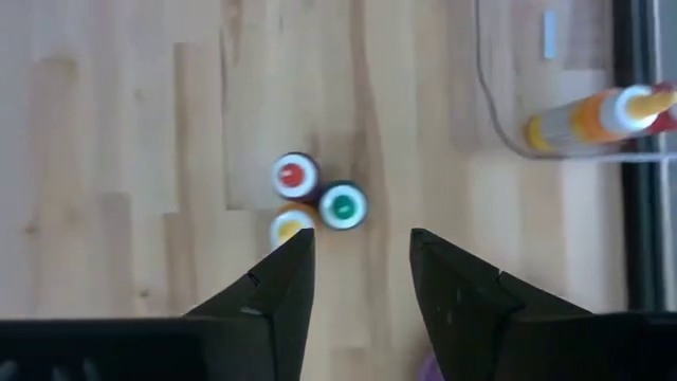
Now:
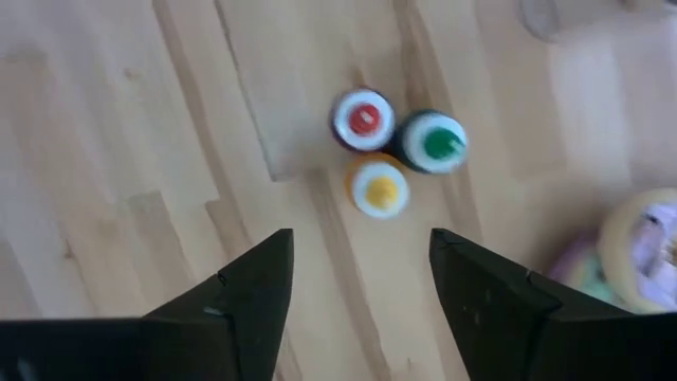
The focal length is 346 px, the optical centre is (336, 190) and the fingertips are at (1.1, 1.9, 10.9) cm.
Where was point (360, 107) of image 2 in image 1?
[291, 165]
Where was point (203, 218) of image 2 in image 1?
[158, 227]
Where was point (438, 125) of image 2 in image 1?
[346, 193]
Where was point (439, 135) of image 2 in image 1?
[344, 200]
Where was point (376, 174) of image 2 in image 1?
[292, 218]
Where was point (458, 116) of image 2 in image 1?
[388, 195]
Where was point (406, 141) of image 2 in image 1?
[322, 199]
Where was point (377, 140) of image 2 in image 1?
[298, 192]
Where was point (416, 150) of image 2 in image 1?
[326, 208]
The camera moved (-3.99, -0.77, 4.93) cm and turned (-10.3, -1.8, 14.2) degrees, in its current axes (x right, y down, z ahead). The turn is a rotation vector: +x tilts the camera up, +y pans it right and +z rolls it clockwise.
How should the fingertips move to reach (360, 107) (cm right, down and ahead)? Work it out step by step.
Match in image 1: (291, 165)
Lens distortion: small
With the camera's turn undone = (291, 165) rotated by (10.3, 1.8, -14.2) degrees = (288, 113)
Disparity in x = 288 - 360 = -72 px
Pixels from centre = 288 - 336 = -48 px
Depth = (focal length * move right - pixels from centre * move ahead) / disparity = (346 * (-3.99) - (-48) * 4.93) / (-72) = (-1380.54 - (-236.64)) / (-72) = -1143.9 / (-72) = 15.9 cm
Right of the camera = (x - centre x) * depth / focal length = (360 - 336) * 15.9 / 346 = 1.1 cm
Down from the camera = (y - centre y) * depth / focal length = (107 - 190) * 15.9 / 346 = -3.8 cm
From the fingertips = (right, down, depth) - fingertips = (1.1, -3.8, 15.9) - (1.1, 1.9, 10.9) = (0.0, -5.7, 5.0) cm
If I closed now, would that point be between the fingertips? no
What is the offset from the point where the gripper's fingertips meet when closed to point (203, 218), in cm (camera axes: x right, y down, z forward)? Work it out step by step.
Match in image 1: (158, 227)
Lens distortion: small
With the camera's turn undone = (158, 227) rotated by (10.3, 1.8, -14.2) degrees = (180, 205)
Disparity in x = 180 - 203 = -23 px
Pixels from centre = 180 - 336 = -156 px
Depth = (focal length * move right - pixels from centre * move ahead) / disparity = (346 * (-3.99) - (-156) * 4.93) / (-23) = (-1380.54 - (-769.08)) / (-23) = -611.46 / (-23) = 26.6 cm
Right of the camera = (x - centre x) * depth / focal length = (203 - 336) * 26.6 / 346 = -10.2 cm
Down from the camera = (y - centre y) * depth / focal length = (218 - 190) * 26.6 / 346 = 2.2 cm
From the fingertips = (right, down, depth) - fingertips = (-10.2, 2.2, 26.6) - (1.1, 1.9, 10.9) = (-11.3, 0.3, 15.7) cm
If I closed now, would that point be between the fingertips? no
